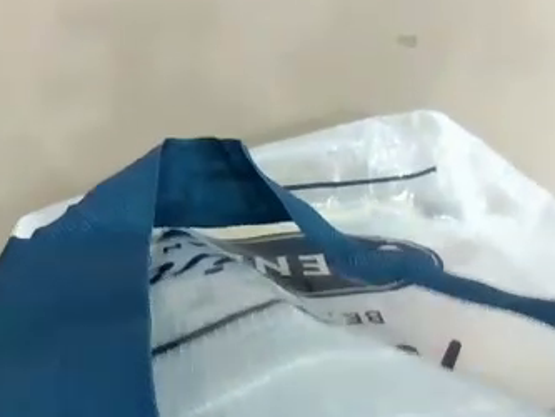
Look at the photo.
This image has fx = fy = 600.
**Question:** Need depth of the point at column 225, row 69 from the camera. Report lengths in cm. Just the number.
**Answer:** 32.9

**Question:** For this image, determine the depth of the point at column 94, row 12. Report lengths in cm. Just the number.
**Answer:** 30.4

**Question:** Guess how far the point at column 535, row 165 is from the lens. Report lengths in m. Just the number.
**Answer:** 0.398

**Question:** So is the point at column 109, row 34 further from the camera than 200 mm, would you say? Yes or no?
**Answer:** Yes

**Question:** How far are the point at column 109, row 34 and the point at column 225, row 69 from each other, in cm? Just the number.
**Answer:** 6.7

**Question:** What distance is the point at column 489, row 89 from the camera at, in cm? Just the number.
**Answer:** 38.0

